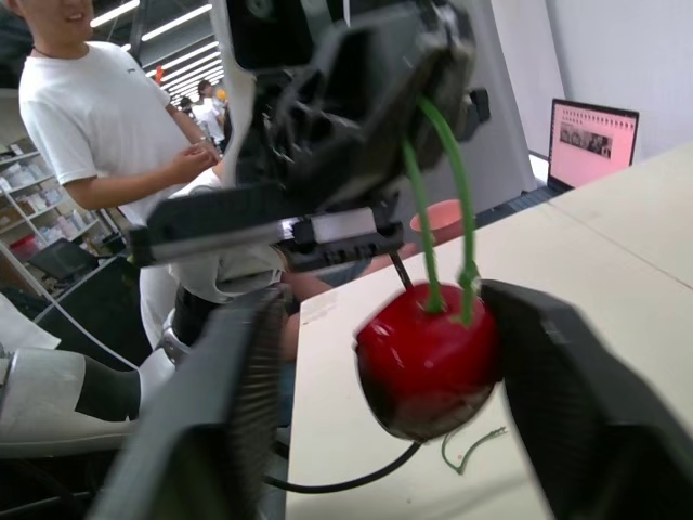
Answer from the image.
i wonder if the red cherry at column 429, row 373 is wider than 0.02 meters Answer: Yep
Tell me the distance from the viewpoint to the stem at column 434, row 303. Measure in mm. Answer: About 83 millimeters
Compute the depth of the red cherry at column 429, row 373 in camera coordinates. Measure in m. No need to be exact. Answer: About 0.08 meters
